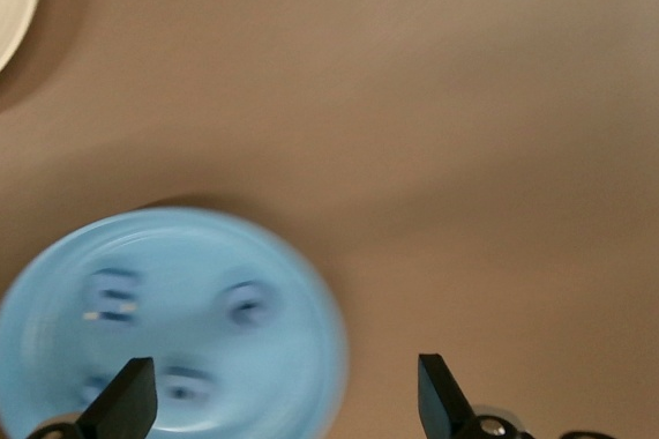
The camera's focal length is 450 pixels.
How much further along its pointing direction must the tool tip go to reach the level of the blue plate at (194, 290)?
[A] 5.0 cm [B] 10.9 cm
[B] 10.9 cm
For the next grasp on the blue plate at (194, 290), shift left or shift right?
[A] right [B] left
[B] left
